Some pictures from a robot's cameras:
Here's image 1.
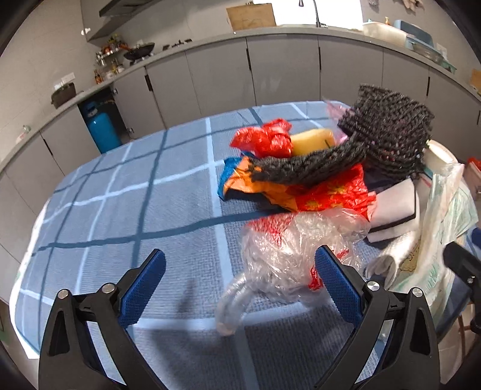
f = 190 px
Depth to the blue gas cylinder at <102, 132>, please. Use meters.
Around 1.315 metres.

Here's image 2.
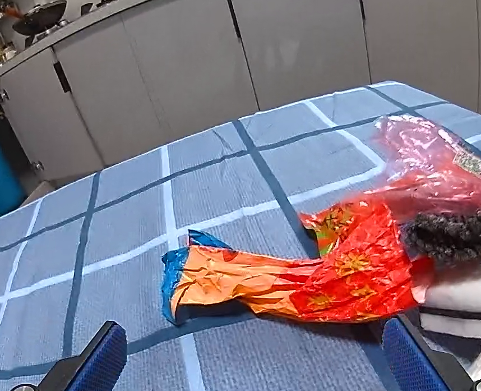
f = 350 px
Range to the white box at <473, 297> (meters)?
Around 0.134 metres.

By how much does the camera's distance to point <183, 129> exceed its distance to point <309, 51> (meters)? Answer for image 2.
Around 0.304 metres.

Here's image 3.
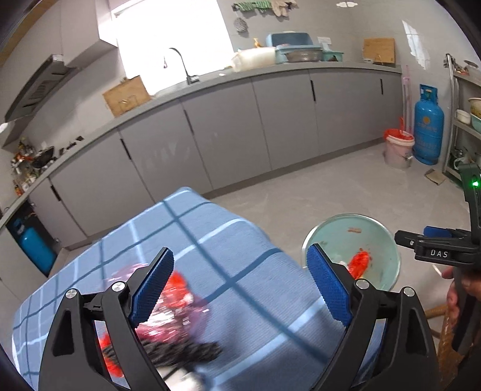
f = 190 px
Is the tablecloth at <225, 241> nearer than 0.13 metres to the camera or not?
No.

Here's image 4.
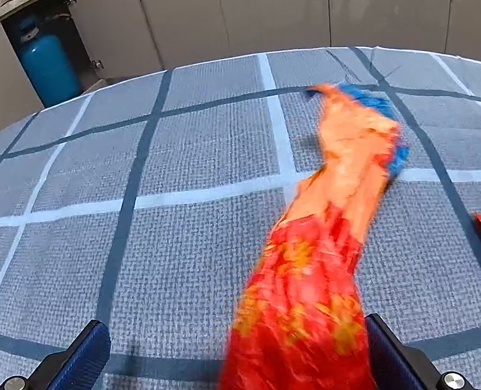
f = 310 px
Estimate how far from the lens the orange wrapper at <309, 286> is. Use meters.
Around 0.091 metres.

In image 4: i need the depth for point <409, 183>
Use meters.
Around 0.167 metres.

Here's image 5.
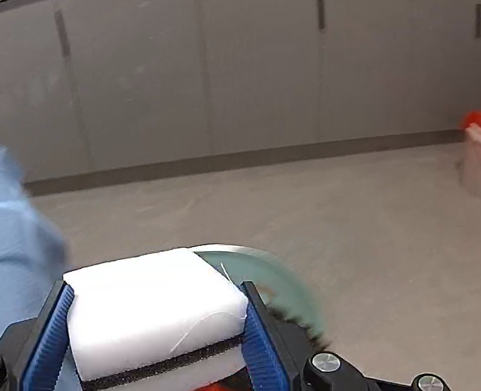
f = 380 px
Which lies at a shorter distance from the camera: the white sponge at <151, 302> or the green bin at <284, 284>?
The white sponge.

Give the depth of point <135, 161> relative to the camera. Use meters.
Around 1.280 metres.

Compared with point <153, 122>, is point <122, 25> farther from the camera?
No.

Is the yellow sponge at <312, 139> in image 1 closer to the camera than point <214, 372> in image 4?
No.

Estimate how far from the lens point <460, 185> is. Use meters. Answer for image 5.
Around 1.285 metres.

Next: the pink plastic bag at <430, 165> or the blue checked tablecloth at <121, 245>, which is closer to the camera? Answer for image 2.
The pink plastic bag.

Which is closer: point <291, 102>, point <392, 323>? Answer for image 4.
Point <392, 323>.

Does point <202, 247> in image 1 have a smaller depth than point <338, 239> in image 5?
Yes.

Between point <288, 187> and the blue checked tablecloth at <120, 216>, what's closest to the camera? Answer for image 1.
Point <288, 187>.

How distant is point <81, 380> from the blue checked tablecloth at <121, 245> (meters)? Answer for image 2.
Around 0.259 metres.

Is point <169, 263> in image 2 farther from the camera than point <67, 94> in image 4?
No.

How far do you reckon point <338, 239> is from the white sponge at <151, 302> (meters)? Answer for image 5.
Around 1.007 metres.

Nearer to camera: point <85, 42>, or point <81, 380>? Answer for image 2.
Point <81, 380>.

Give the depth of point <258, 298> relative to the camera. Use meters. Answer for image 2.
Around 0.211 metres.

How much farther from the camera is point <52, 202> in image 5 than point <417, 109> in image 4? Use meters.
1.014 metres.

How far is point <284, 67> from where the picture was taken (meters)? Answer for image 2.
Around 1.182 metres.

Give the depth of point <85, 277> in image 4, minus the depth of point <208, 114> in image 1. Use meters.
-1.136 metres.

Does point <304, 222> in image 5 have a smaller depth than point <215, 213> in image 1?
No.

